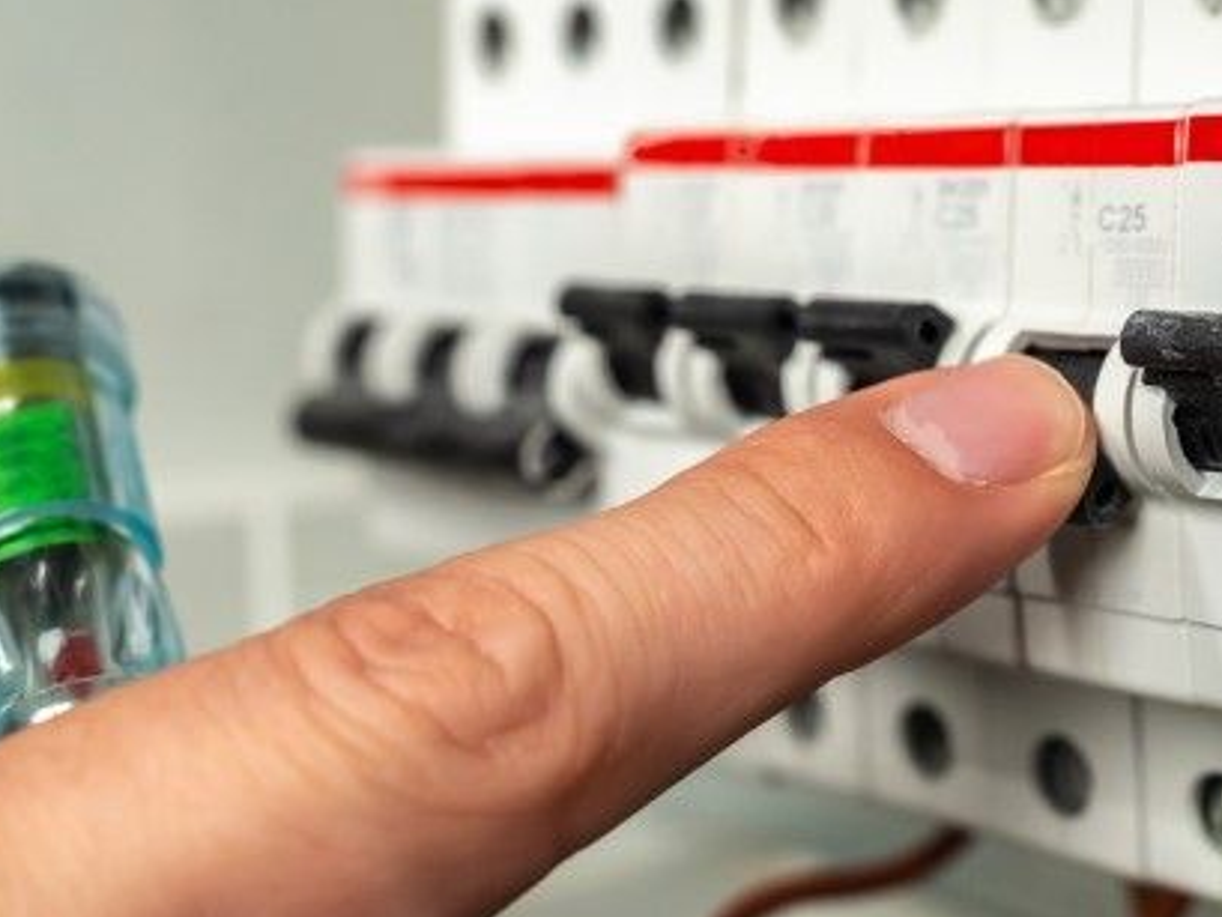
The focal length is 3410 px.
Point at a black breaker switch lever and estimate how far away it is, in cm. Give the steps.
Position in the image: (449, 419)
Opposite edges: (303, 401), (590, 455)
Size in pixels = √((590 − 303)² + (455 − 401)²) = 292 px
Actual size ≈ 4.3 cm
Distance = focal length × actual size / size in pixels = 3410 × 4.3 / 292 = 50.2 cm
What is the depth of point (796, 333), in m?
0.432
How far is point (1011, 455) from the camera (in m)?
0.393
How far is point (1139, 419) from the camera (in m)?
0.393
